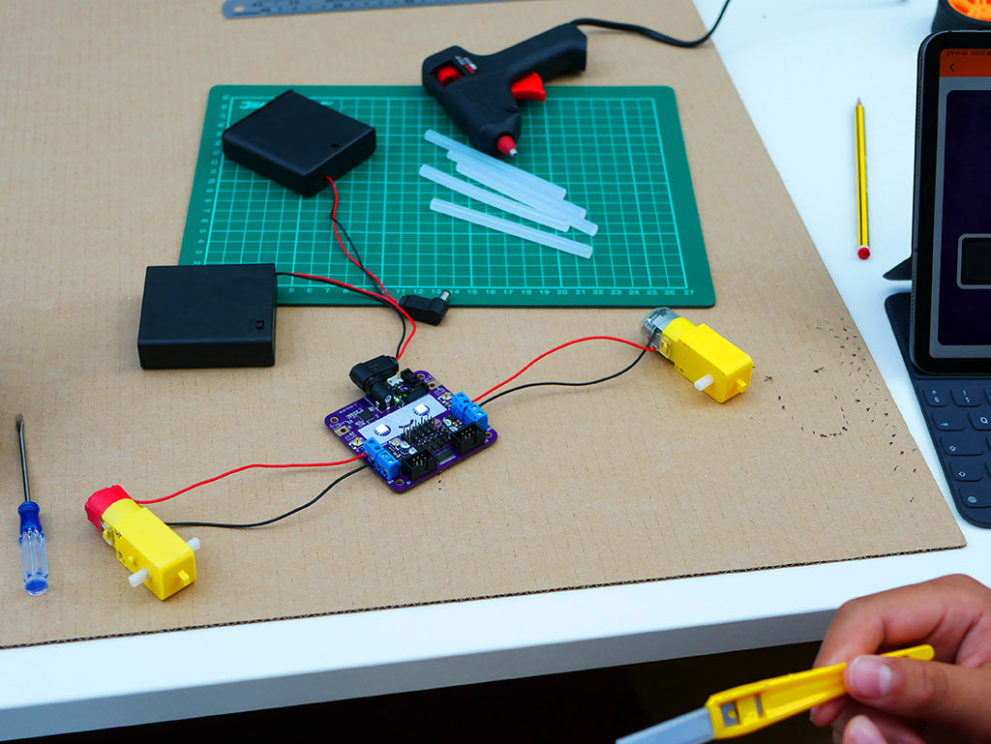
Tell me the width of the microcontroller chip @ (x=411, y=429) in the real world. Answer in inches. 2.3 inches wide.
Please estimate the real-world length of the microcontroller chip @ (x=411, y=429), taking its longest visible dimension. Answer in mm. Somewhere around 83 millimeters.
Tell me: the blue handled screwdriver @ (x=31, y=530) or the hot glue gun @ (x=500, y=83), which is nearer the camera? The nearer one is the blue handled screwdriver.
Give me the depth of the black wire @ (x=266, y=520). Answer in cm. 70.3 centimeters or so.
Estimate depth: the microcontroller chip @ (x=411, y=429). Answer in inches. Roughly 29.3 inches from the viewpoint.
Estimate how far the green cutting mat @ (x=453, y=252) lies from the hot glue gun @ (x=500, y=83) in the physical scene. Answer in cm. 15.5 centimeters
